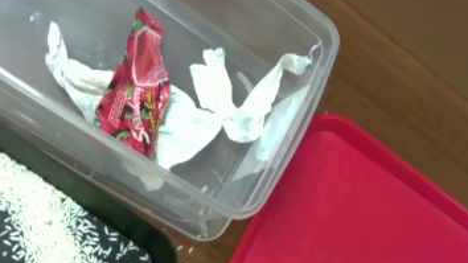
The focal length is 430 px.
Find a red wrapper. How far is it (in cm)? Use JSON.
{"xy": [135, 82], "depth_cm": 34.9}
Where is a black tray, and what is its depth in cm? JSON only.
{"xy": [114, 235], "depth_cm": 33.6}
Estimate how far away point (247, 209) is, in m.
0.274
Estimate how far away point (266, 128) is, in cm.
35.4
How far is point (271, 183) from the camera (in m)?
0.283
